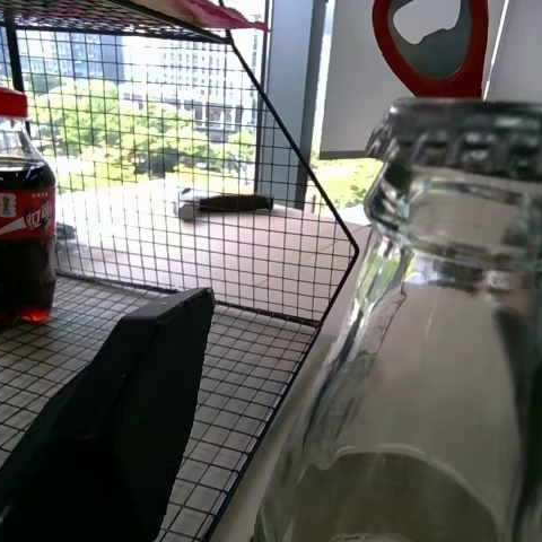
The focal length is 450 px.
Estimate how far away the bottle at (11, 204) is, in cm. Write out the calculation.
Physical span ≈ 15.1 cm
Edges: (11, 89), (11, 323)
Span in the image = 323 − 89 = 234 px
Distance = focal length × physical span ÷ span in the image = 450 × 15.1 ÷ 234 = 29.0 cm
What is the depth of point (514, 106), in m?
0.069
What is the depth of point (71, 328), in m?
0.309
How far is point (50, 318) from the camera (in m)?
0.317
